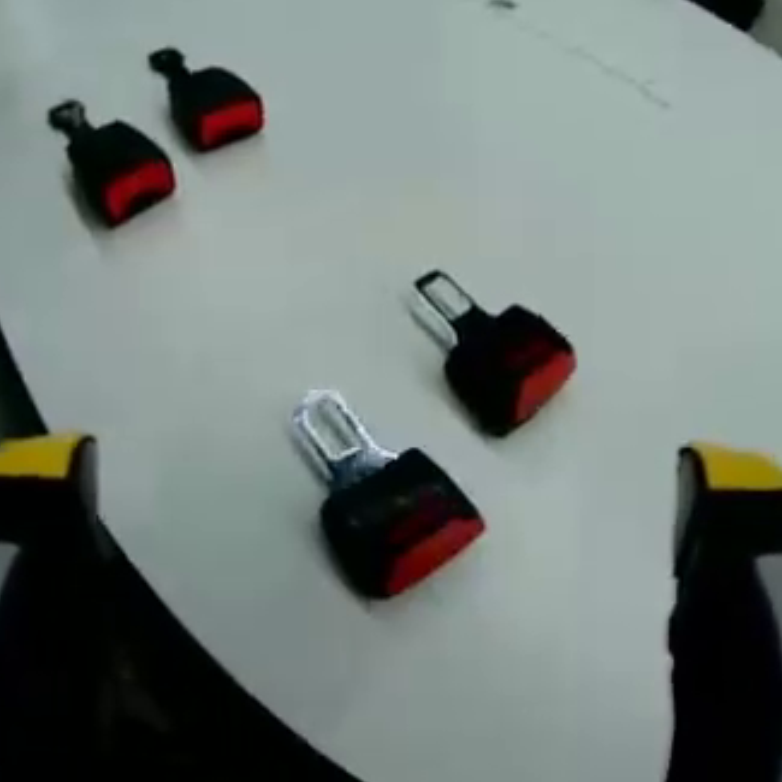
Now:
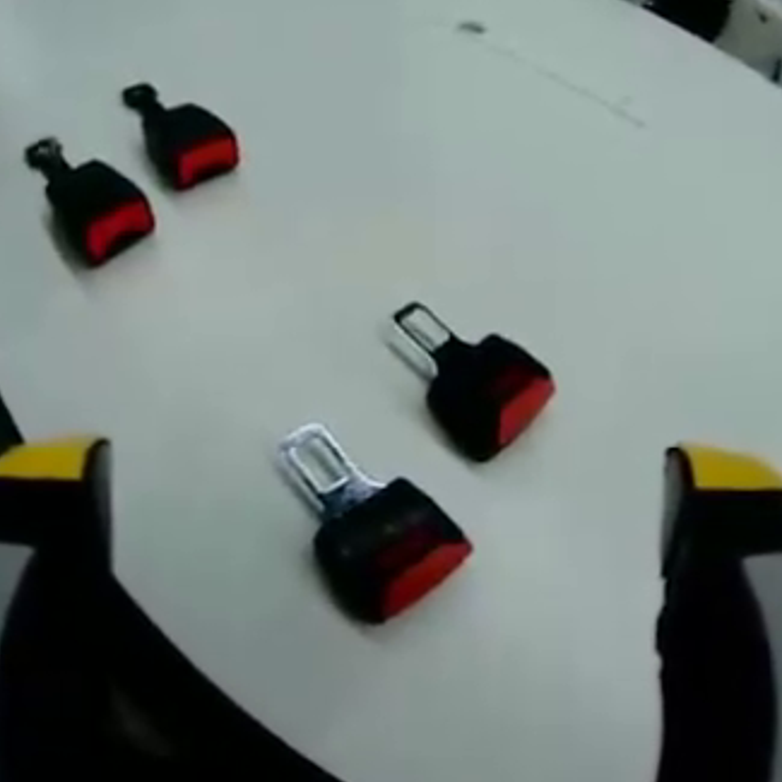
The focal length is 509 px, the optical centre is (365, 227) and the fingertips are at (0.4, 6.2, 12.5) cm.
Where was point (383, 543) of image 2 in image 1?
[394, 516]
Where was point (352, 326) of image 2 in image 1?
[371, 294]
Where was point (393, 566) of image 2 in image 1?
[401, 541]
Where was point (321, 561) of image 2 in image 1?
[327, 533]
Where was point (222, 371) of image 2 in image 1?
[237, 335]
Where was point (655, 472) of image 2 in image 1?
[669, 469]
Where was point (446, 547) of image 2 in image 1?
[457, 523]
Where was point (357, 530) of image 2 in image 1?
[367, 501]
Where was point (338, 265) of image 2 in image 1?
[359, 232]
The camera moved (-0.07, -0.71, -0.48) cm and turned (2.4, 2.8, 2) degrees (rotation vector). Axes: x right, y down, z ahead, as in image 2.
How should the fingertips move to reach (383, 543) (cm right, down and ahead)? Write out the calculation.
Match in image 1: (394, 516)
Lens distortion: too large to triangulate
Depth by eye: about 16.8 cm
Right of the camera: about 0.7 cm
Down from the camera: about 12.1 cm
From the fingertips = (right, down, depth) - fingertips = (0.7, 12.1, 16.8) - (0.4, 6.2, 12.5) = (0.3, 5.9, 4.3) cm
If I closed now, would that point be between the fingertips? no
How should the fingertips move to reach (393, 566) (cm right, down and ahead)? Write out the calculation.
Match in image 1: (401, 541)
Lens distortion: too large to triangulate
Depth by eye: about 16.1 cm
Right of the camera: about 1.1 cm
Down from the camera: about 12.8 cm
From the fingertips = (right, down, depth) - fingertips = (1.1, 12.8, 16.1) - (0.4, 6.2, 12.5) = (0.7, 6.6, 3.6) cm
If I closed now, would that point be between the fingertips? no
